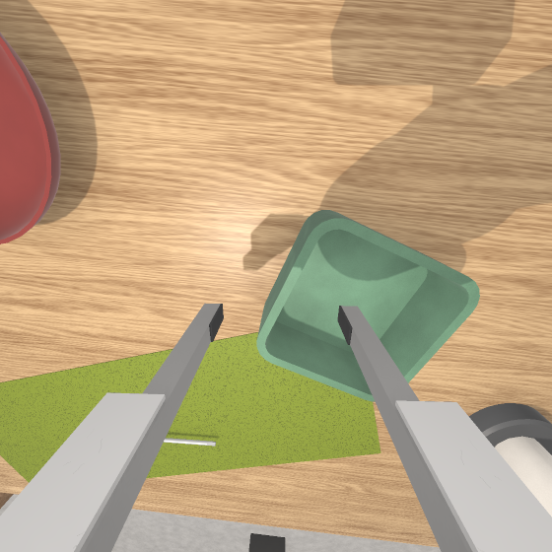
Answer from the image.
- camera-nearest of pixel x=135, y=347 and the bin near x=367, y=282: bin near x=367, y=282
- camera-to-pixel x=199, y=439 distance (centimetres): 29.3
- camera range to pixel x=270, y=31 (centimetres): 14.6
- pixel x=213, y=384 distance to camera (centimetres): 25.8
